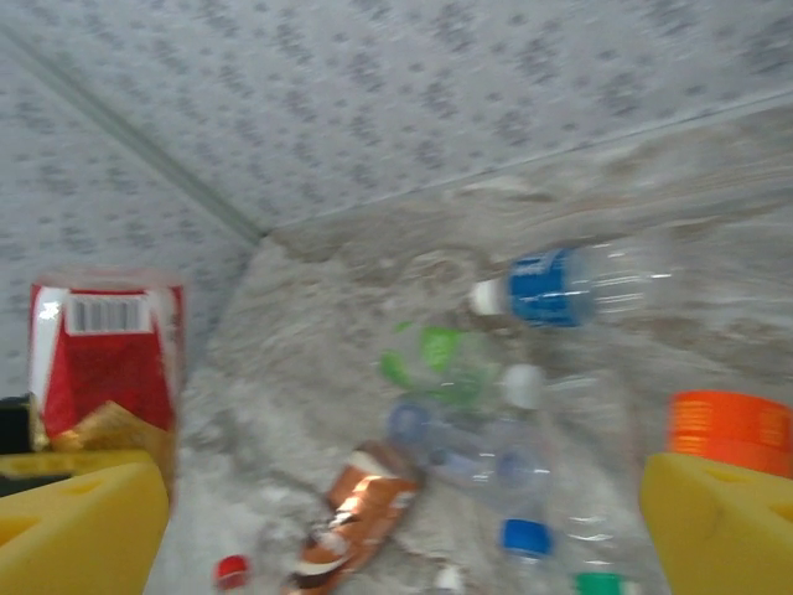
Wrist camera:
A point one quarter of the way from the orange bottle at (x=731, y=431) toward the brown bottle at (x=359, y=508) lies on which side of the orange bottle at (x=731, y=431), left or right?

Left.

The orange bottle at (x=731, y=431) is not as close as the loose red cap at (x=231, y=570) to which side edge of the photo, left or right?

Left.

If a cloth is pulled across the picture starting from the left edge, which gets covered first: the brown bottle at (x=359, y=508) or the loose red cap at (x=231, y=570)?

The loose red cap.

If you ran a tape measure from the lens to each object, which of the orange bottle at (x=731, y=431) or the loose red cap at (x=231, y=570) would give the larger reading?

The loose red cap.

Someone ordered these by distance from the lens, farthest first: the orange bottle at (x=731, y=431), then the brown bottle at (x=359, y=508). Is that wrong or correct?

Wrong.

With scissors working up from the picture's bottom, which of the loose red cap at (x=231, y=570) or the orange bottle at (x=731, y=431) do they reach first?

The loose red cap.

